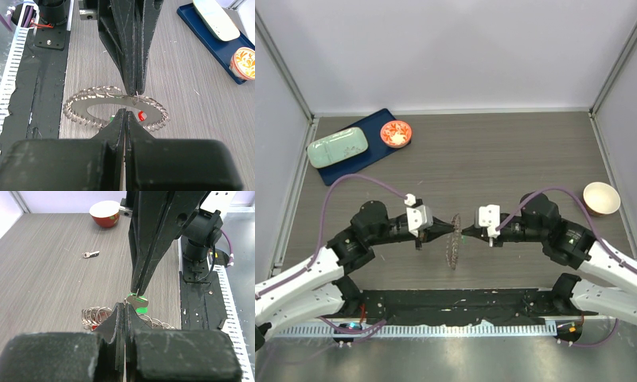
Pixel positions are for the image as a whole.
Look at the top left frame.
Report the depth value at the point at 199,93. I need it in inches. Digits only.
18.4

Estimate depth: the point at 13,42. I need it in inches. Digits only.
14.6

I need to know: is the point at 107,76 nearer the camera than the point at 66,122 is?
no

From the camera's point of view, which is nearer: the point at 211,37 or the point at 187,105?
point at 187,105

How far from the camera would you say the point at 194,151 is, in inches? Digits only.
1.3

